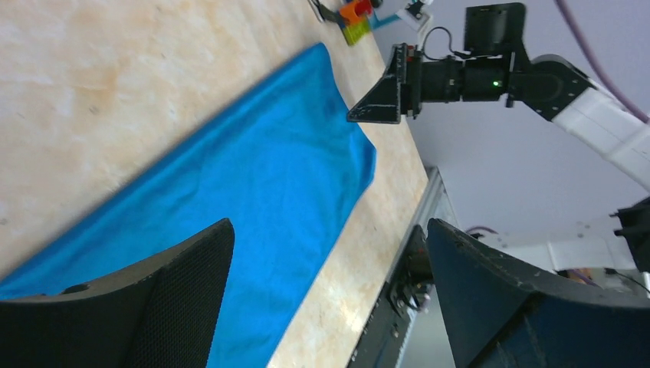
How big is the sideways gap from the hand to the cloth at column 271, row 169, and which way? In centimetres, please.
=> Left by 7.3 centimetres
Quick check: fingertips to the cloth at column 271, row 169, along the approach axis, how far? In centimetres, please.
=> About 19.7 centimetres
